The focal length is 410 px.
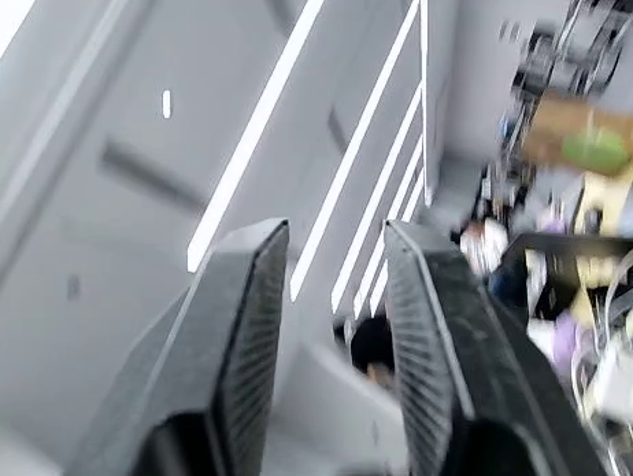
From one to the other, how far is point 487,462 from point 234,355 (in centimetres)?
3.7

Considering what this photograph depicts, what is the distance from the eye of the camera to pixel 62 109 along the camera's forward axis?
1929 millimetres

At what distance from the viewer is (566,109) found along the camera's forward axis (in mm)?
1113

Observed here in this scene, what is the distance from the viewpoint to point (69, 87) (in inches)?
76.01

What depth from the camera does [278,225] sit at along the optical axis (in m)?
0.088

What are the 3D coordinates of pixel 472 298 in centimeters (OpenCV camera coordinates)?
(2.5, 1.0, 6.5)

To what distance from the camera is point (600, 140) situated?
1067 mm

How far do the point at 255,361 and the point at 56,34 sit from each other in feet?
7.343

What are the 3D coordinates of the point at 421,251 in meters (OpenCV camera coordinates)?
(0.019, 0.002, 0.075)

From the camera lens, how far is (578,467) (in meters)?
0.047

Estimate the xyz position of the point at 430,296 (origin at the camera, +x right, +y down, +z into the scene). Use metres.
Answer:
(0.019, 0.009, 0.066)

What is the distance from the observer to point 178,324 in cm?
6.3

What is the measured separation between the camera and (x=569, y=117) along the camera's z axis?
43.52 inches

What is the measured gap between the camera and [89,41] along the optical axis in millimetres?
1944
